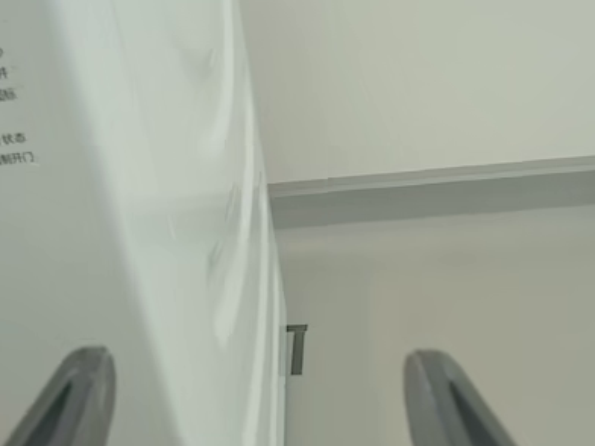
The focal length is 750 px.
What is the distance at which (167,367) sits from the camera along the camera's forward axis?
0.939 feet

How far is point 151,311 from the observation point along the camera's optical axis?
0.273 meters

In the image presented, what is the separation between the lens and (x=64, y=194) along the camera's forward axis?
243mm

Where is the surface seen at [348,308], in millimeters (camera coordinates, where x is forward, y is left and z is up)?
(898, -61, -104)

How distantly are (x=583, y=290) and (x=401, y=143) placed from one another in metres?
0.279

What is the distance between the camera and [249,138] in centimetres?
68.2

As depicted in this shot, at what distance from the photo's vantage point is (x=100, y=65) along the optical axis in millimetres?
245

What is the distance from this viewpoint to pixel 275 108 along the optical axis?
3.078ft

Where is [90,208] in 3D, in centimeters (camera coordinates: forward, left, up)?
(24.6, 6.9, 0.5)

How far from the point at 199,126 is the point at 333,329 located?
49.0cm

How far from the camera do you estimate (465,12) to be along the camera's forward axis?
2.930ft

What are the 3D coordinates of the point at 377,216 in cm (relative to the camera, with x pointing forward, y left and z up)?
(109.5, -11.2, 0.7)

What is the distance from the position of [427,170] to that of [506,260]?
150 mm

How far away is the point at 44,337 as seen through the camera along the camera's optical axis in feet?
0.889

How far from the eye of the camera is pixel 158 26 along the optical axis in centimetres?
34.1

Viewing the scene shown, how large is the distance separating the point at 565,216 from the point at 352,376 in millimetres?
413

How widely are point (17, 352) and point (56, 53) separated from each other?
11.7 centimetres

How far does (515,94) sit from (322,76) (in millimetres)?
228
